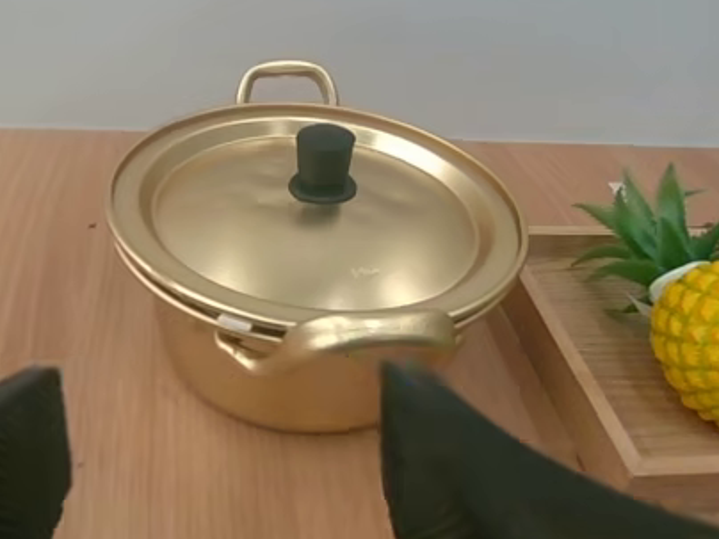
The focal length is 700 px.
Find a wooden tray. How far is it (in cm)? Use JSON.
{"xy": [638, 440], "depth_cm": 28.1}
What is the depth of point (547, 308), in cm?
32.2
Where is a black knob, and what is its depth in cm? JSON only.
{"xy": [324, 144], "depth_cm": 26.9}
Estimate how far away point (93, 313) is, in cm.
32.7
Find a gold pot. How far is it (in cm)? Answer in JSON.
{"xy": [305, 257], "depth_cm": 25.4}
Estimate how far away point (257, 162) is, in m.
0.312
